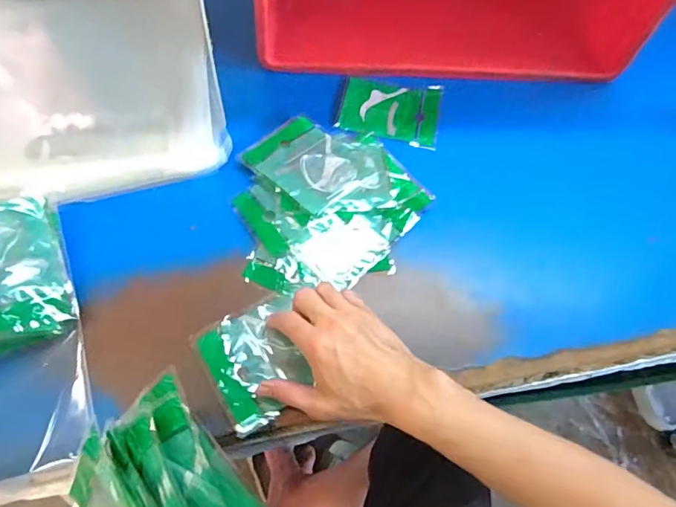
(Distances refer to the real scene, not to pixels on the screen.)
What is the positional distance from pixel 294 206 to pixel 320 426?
0.775ft

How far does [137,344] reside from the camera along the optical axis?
0.455m

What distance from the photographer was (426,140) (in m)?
0.604

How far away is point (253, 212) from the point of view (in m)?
0.518

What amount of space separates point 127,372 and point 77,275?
109 millimetres

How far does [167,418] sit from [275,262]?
202mm

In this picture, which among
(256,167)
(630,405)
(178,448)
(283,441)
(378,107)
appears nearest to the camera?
(178,448)

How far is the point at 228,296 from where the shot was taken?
485mm

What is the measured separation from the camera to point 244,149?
556 millimetres

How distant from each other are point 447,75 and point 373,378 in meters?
0.518

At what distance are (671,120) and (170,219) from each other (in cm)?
76.2

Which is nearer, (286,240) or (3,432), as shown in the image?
(3,432)

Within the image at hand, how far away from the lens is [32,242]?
0.443m

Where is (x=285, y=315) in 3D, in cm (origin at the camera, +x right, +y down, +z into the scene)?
(-4.9, 5.8, 42.2)

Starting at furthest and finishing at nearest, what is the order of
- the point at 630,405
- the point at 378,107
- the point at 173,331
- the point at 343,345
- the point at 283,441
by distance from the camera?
the point at 630,405
the point at 378,107
the point at 173,331
the point at 283,441
the point at 343,345

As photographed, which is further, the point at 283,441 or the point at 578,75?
the point at 578,75

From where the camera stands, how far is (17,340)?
407mm

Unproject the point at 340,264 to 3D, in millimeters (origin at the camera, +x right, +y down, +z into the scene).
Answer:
(2, 12, 490)

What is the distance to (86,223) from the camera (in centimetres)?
48.2

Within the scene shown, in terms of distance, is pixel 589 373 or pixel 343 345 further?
pixel 589 373

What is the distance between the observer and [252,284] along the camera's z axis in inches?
19.28

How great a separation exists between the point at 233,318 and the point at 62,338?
0.158 meters

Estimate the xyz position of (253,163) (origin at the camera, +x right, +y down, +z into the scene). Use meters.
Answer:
(-0.102, -0.109, 0.548)
